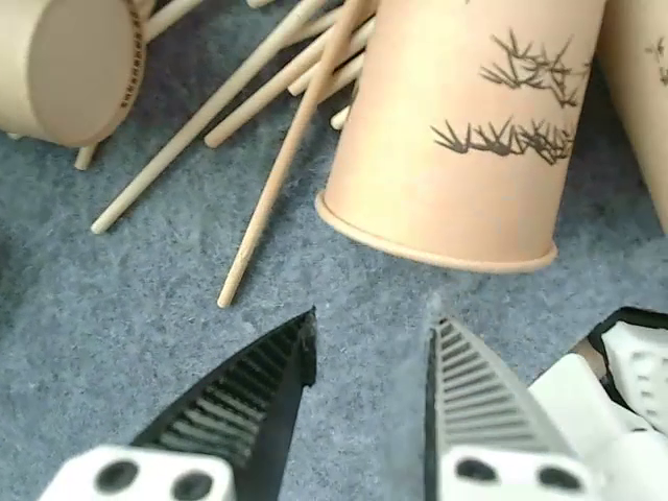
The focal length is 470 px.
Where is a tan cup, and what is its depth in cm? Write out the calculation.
Position in the image: (449, 169)
Endpoints: (355, 100), (572, 142)
Apparent size = sqrt((572 - 355)^2 + (142 - 100)^2) = 221 px
Real size: about 5.6 cm
Distance from the camera = focal length * real size / apparent size = 470 * 5.6 / 221 = 11.9 cm
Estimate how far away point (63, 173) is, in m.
0.21
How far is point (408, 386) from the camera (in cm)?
21.2
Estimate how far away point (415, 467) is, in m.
0.23
